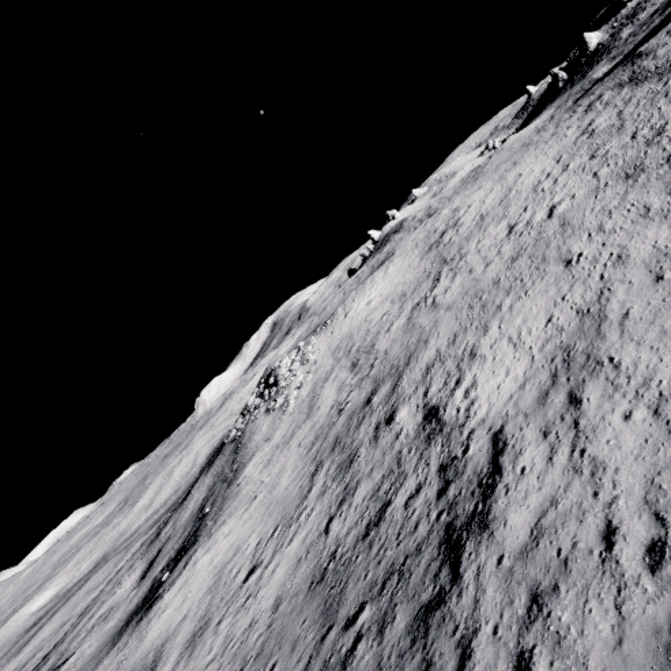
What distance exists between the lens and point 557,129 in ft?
130

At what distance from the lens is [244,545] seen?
25.3 m

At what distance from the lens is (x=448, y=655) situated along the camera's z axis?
10742mm

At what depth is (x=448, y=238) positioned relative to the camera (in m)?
39.4

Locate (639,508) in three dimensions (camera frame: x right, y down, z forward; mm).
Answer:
(6467, 3650, 10126)

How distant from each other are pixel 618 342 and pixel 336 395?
19948 mm

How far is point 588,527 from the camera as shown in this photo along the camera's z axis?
1065 cm

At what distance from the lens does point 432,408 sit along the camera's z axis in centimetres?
2080

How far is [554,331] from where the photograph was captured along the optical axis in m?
18.0

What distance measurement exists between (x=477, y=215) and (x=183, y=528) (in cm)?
3826

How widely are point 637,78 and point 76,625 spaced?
246 feet

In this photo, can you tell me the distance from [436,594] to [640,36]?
182 feet

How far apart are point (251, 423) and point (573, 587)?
37.1 m

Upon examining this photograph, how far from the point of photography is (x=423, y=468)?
17.9 m

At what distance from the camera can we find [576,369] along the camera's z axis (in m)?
15.3

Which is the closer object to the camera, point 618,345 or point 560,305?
point 618,345

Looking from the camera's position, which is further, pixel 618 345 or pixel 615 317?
pixel 615 317

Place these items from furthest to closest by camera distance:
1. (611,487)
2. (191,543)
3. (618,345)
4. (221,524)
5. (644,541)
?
(191,543)
(221,524)
(618,345)
(611,487)
(644,541)

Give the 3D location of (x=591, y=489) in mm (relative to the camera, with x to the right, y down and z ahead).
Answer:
(6209, 3699, 11425)

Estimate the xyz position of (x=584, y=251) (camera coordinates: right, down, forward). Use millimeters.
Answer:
(11487, -3989, 20731)

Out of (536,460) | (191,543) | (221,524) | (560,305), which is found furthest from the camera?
(191,543)

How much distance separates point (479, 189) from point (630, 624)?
4486 cm

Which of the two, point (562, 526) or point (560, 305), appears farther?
point (560, 305)
